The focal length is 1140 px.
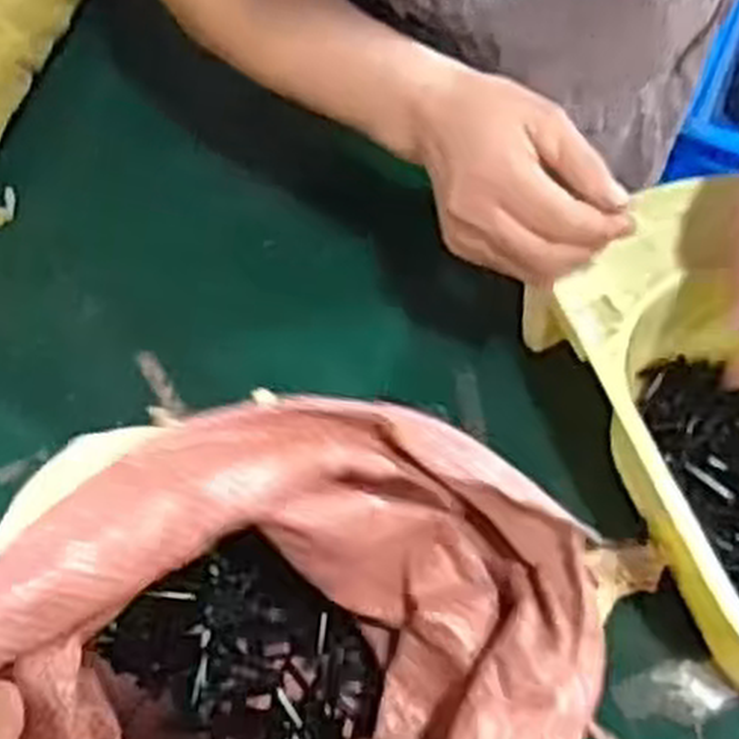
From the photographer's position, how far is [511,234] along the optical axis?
552 mm

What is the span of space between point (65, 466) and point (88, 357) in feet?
0.94

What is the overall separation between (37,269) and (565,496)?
36.8cm

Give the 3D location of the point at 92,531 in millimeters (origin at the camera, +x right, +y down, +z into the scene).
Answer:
(-97, 57, 395)

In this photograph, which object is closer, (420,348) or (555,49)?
(420,348)

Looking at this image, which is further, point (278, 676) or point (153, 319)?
point (153, 319)

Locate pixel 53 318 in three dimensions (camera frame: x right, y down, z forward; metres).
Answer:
(-0.202, -0.033, 0.722)

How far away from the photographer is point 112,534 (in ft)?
1.30

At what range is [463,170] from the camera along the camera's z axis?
560mm

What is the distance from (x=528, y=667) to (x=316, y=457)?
0.406 feet

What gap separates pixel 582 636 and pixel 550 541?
4.1 cm

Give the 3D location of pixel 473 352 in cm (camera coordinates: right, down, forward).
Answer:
(6.3, -1.0, 69.7)

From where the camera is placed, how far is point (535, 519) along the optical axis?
0.49 metres

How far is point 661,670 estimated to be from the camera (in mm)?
593

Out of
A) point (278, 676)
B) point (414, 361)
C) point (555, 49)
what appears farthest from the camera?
point (555, 49)

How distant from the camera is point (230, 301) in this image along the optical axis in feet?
2.42

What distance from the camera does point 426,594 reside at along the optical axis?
51.9 centimetres

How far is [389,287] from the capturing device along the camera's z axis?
2.414 feet

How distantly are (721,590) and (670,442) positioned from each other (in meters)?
0.13

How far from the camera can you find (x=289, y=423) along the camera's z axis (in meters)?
0.46

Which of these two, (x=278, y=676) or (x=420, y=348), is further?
(x=420, y=348)

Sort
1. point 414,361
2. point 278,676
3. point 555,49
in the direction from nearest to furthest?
point 278,676 < point 414,361 < point 555,49

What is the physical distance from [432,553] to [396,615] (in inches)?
1.49
